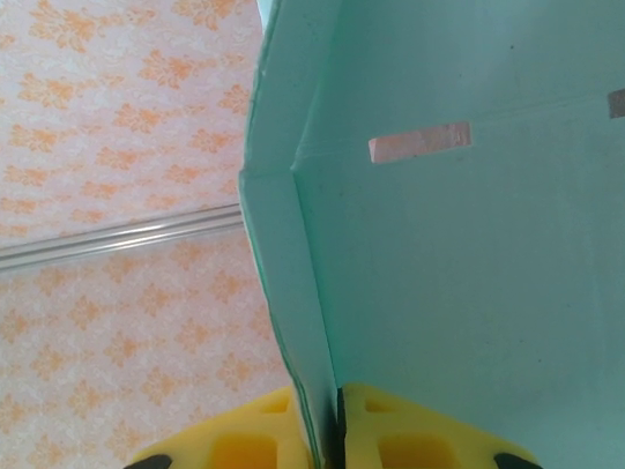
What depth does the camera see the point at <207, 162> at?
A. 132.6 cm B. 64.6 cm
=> B
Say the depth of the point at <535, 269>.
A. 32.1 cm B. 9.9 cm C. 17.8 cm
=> B
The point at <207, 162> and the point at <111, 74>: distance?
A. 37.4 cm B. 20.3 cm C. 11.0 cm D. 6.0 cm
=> B
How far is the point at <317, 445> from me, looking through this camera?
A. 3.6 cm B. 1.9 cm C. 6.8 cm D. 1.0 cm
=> C
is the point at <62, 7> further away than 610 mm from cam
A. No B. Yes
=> A
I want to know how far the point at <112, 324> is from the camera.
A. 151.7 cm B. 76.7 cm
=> B
